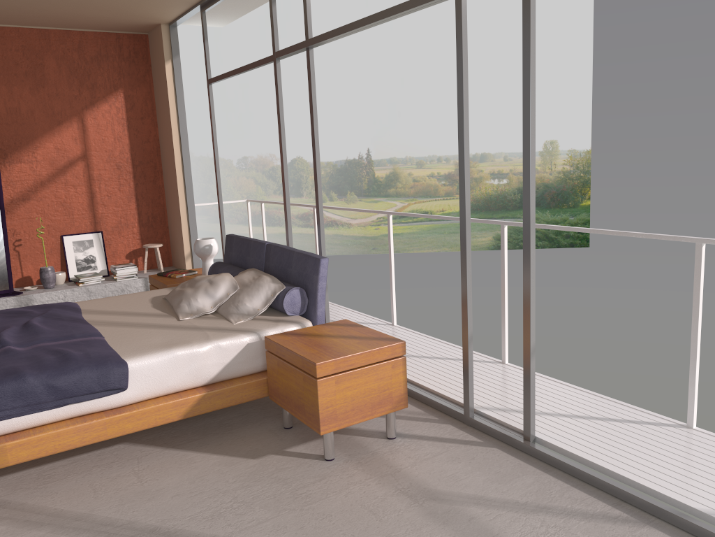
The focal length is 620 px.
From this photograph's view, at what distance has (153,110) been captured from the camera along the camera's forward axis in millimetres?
7695

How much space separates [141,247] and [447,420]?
17.7 ft

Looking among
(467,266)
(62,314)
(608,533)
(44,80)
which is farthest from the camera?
(44,80)

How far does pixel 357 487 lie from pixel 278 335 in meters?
1.01

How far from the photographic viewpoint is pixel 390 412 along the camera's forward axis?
340cm

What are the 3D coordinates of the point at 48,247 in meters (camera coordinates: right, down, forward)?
(-3.62, -0.25, 7.25)

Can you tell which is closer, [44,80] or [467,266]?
[467,266]

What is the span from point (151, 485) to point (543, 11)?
75.2ft

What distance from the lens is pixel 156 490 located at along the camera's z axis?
3.06 m

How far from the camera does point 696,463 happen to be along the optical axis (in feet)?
9.53

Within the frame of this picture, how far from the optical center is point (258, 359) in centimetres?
372

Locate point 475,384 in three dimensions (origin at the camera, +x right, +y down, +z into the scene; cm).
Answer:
(76, 75, 402)

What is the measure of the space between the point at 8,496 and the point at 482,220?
3260 millimetres

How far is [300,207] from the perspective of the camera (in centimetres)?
2450

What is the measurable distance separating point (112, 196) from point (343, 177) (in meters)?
16.9

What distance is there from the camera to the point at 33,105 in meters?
6.99

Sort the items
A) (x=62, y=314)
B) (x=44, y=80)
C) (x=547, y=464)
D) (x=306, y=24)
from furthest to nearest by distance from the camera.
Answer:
(x=44, y=80) > (x=306, y=24) > (x=62, y=314) > (x=547, y=464)

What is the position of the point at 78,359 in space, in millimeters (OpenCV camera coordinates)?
(-1465, 478, 3251)

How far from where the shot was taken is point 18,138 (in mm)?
6948

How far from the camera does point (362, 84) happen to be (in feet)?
76.6

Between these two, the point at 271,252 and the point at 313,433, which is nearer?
the point at 313,433

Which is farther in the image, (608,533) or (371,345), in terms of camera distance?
(371,345)

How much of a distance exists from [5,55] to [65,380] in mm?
5249
